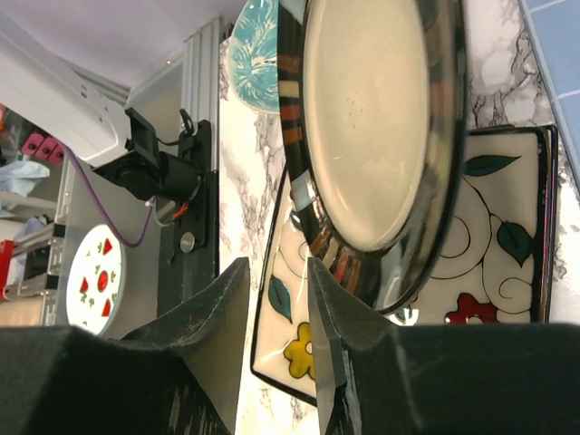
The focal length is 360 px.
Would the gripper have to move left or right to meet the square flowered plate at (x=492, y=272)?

right

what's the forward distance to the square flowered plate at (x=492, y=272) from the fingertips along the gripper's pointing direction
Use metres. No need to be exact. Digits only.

0.04

